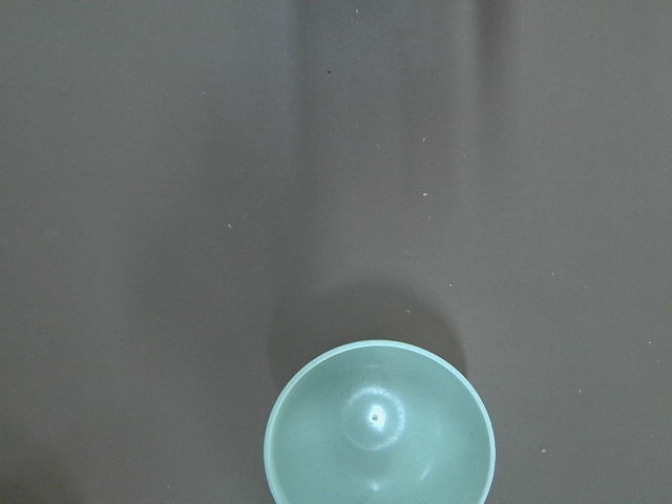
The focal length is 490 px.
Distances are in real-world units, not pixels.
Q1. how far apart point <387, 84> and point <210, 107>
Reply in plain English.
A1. Measured in 3D, the distance from point <387, 84> to point <210, 107> is 12.1cm.

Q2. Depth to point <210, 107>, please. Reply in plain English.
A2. From where the picture was taken, point <210, 107> is about 33.0cm away.

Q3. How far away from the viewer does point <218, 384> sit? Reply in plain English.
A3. In camera coordinates, point <218, 384> has a depth of 34.2cm.

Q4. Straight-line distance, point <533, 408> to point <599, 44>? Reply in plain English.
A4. Point <533, 408> and point <599, 44> are 25.1cm apart.

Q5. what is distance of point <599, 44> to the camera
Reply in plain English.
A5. The distance from the camera to point <599, 44> is 32.2cm.

